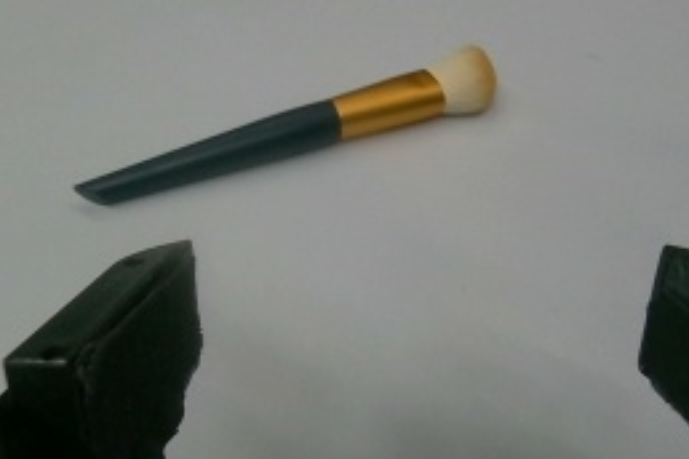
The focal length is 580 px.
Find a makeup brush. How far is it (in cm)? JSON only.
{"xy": [447, 89], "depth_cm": 23.7}
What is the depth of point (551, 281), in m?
0.193
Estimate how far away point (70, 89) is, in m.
0.249
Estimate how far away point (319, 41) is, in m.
0.279
